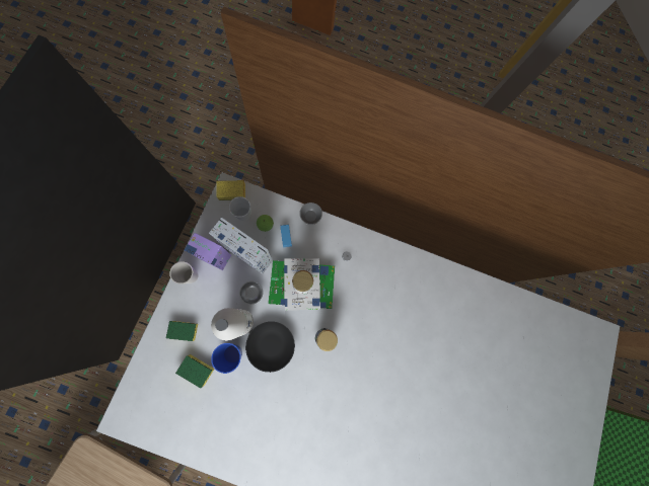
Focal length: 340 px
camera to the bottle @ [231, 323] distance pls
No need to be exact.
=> Approx. 90 cm.
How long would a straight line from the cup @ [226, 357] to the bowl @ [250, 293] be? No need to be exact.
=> Approx. 23 cm.
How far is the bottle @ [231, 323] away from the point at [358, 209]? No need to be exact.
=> Approx. 112 cm.
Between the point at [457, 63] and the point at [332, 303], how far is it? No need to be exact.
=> Approx. 214 cm.
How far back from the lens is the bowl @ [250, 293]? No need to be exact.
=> Approx. 119 cm.
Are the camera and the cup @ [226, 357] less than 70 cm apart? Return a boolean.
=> False
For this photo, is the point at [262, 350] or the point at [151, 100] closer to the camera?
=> The point at [262, 350].
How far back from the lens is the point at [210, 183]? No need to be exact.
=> Approx. 208 cm.
